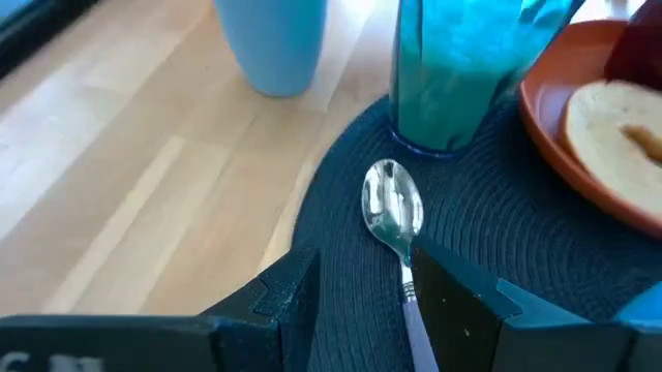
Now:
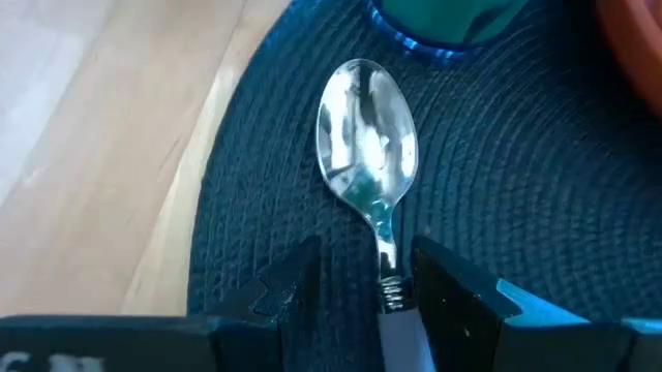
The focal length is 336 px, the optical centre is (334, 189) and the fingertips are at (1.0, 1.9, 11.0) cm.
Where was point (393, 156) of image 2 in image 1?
[408, 208]
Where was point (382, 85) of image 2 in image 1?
[400, 171]
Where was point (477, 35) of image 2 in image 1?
[454, 145]
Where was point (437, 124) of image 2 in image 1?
[435, 197]
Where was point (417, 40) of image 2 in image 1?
[420, 149]
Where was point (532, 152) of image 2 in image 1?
[499, 214]
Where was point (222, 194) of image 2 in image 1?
[304, 236]
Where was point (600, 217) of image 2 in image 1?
[549, 255]
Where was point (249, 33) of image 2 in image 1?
[320, 146]
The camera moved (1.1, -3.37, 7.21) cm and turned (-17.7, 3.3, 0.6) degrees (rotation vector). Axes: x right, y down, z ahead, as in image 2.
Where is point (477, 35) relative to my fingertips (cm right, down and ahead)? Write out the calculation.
In image 1: (454, 145)
Lens distortion: small
With the camera's turn undone = (454, 145) rotated by (17.7, -3.3, -0.6) degrees = (442, 32)
Shift in x = 442 − 477 = -35 px
Pixels from centre = 442 − 334 = 108 px
Depth = (focal length × move right − pixels from centre × move ahead) / shift = (336 × 1.1 − 108 × 7.21) / (-35) = (369.6 − 778.68) / (-35) = -409.08 / (-35) = 11.7 cm
Right of the camera = (x − centre x) × depth / focal length = (477 − 334) × 11.7 / 336 = 5.0 cm
Down from the camera = (y − centre y) × depth / focal length = (35 − 189) × 11.7 / 336 = -5.4 cm
From the fingertips = (right, down, depth) − fingertips = (5.0, -5.4, 11.7) − (1.0, 1.9, 11.0) = (4.0, -7.3, 0.7) cm
If I closed now, would that point be between the fingertips? no
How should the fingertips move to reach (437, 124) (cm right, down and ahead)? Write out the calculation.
In image 1: (435, 197)
Lens distortion: small
With the camera's turn undone = (435, 197) rotated by (17.7, -3.3, -0.6) degrees = (417, 90)
Shift in y = 90 − 124 = -34 px
Pixels from centre = 90 − 189 = -99 px
Depth = (focal length × move down − pixels from centre × move ahead) / shift = (336 × (-3.37) − (-99) × 7.21) / (-34) = (-1132.32 − (-713.79)) / (-34) = -418.53 / (-34) = 12.3 cm
Right of the camera = (x − centre x) × depth / focal length = (437 − 334) × 12.3 / 336 = 3.8 cm
Down from the camera = (y − centre y) × depth / focal length = (124 − 189) × 12.3 / 336 = -2.4 cm
From the fingertips = (right, down, depth) − fingertips = (3.8, -2.4, 12.3) − (1.0, 1.9, 11.0) = (2.8, -4.3, 1.3) cm
If I closed now, would that point be between the fingertips? no
